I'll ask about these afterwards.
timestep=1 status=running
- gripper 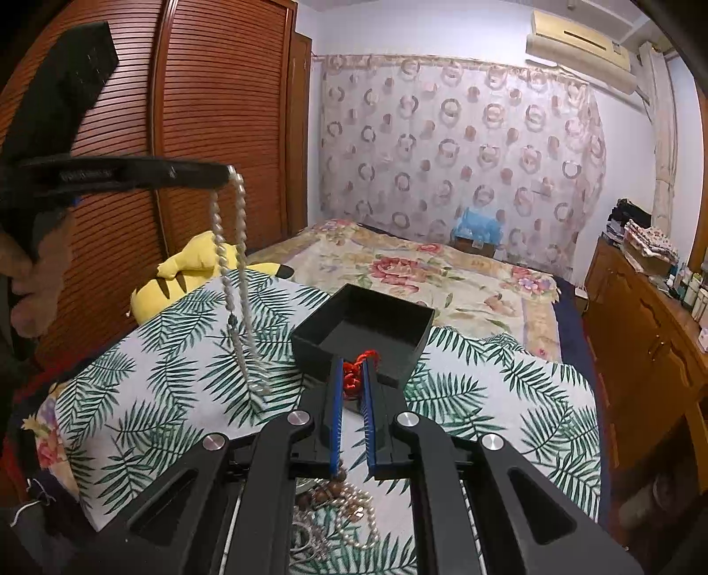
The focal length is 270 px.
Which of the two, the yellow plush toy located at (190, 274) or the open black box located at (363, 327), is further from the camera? yellow plush toy
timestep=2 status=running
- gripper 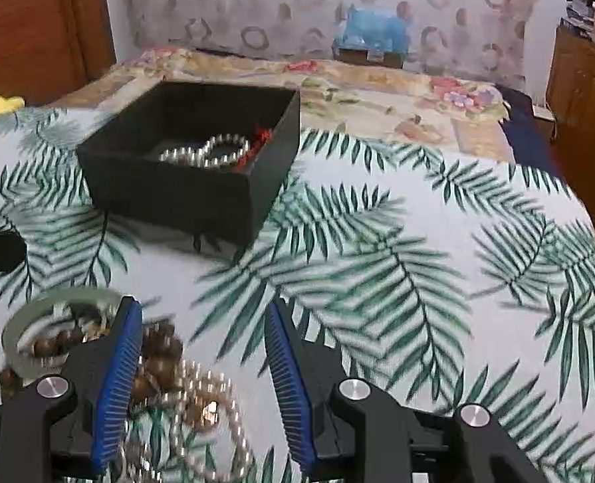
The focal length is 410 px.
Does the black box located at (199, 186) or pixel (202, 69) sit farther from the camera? pixel (202, 69)
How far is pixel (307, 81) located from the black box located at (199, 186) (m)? 1.149
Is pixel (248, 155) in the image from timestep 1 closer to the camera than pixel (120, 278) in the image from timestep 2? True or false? false
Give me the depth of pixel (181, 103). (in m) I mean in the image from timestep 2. 0.341
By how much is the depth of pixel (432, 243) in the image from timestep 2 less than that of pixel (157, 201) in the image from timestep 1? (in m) 0.494
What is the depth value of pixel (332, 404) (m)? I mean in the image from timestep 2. 0.083
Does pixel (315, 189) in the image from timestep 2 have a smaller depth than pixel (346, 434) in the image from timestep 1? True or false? false
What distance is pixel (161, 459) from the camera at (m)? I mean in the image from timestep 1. 0.194
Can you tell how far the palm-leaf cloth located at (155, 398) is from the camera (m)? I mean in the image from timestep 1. 0.258
